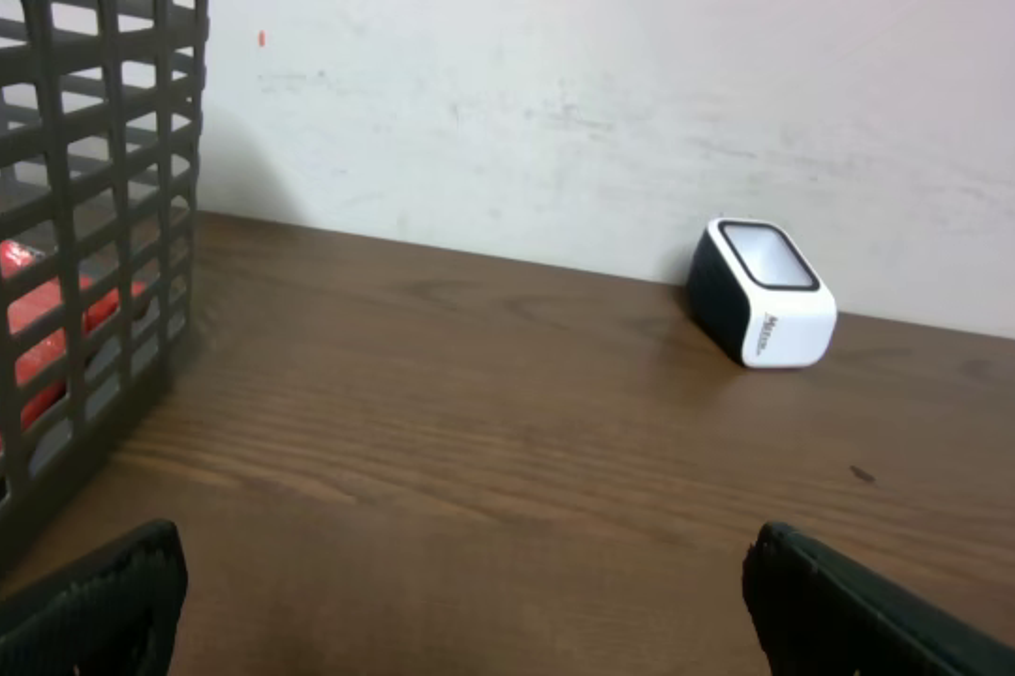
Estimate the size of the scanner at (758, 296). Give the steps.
Real size ≈ 13.7 cm
Edge pixels: (701, 238), (820, 358)
Size in pixels = √((820 − 701)² + (358 − 238)²) = 169 px
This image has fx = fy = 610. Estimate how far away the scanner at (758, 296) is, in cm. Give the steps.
Depth = focal length × real size / size in pixels = 610 × 13.7 / 169 = 49.4 cm
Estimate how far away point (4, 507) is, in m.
0.232
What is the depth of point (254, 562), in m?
0.275
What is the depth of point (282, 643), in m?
0.246
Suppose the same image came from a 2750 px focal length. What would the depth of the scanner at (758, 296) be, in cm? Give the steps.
Depth = focal length × real size / size in pixels = 2750 × 13.7 / 169 = 222.9 cm
